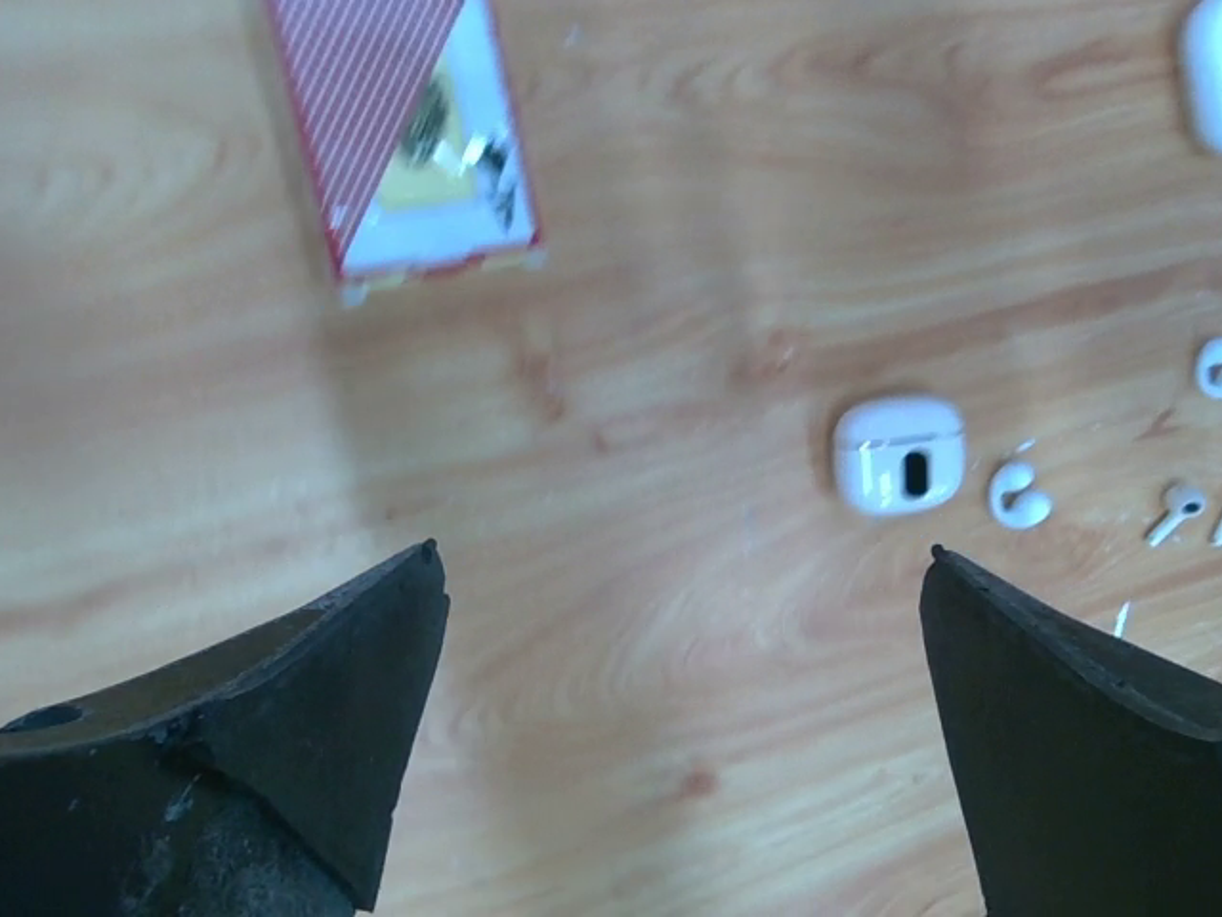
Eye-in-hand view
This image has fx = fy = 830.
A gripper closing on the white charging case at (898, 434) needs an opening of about 0.053 m.
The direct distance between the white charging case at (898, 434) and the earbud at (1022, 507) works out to 0.079 m.
